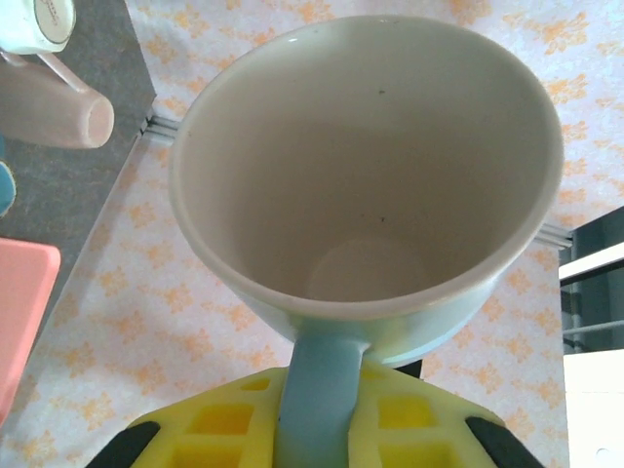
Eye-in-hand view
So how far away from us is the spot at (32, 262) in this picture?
The camera is 0.510 m from the spot at (32, 262).
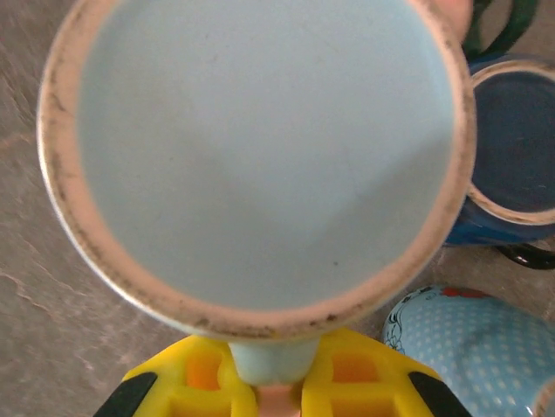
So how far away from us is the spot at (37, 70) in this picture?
The camera is 0.225 m from the spot at (37, 70).
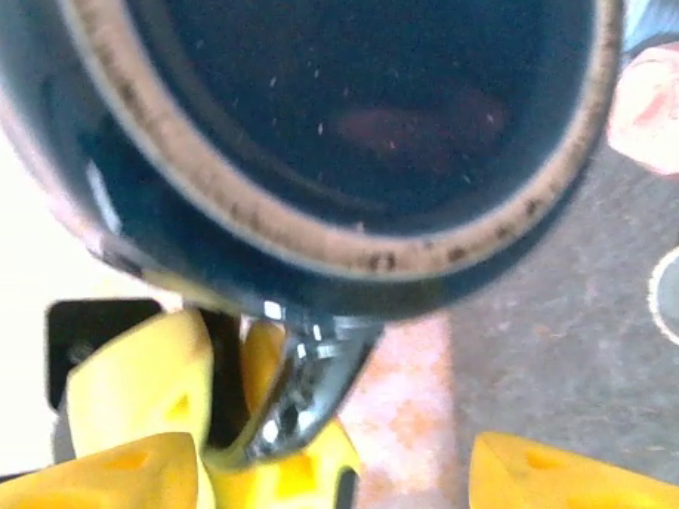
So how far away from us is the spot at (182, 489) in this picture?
The camera is 0.086 m from the spot at (182, 489).
